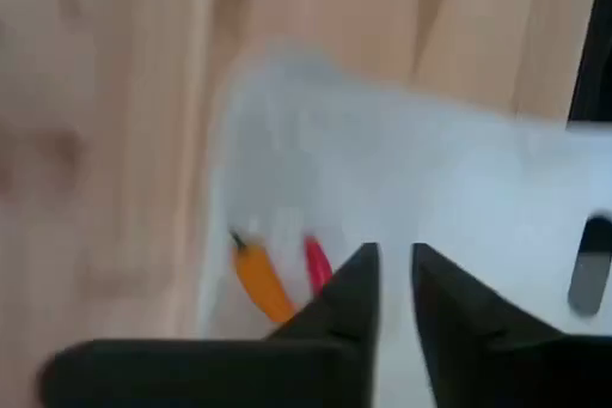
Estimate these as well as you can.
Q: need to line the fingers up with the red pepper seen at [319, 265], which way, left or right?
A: left
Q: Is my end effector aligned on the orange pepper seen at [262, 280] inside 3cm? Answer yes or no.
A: no
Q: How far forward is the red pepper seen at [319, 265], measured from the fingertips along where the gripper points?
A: 8cm
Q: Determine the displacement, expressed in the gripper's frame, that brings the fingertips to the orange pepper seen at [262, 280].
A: left 6cm; down 5cm; forward 8cm
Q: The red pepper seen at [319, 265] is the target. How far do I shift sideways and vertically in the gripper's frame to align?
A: left 3cm; down 5cm
